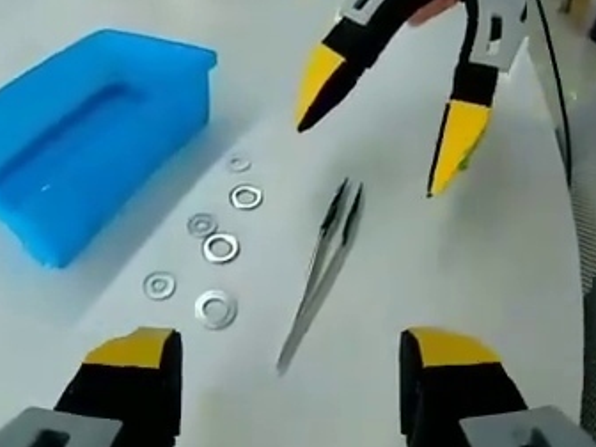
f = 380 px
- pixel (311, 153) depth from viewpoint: 24.7 cm.
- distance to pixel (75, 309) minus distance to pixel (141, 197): -5.0 cm.
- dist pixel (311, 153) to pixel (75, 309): 17.4 cm.
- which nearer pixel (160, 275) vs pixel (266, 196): Pixel (160, 275).
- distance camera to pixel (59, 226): 15.4 cm.
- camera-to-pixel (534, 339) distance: 16.8 cm.
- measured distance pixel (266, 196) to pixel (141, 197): 7.5 cm.
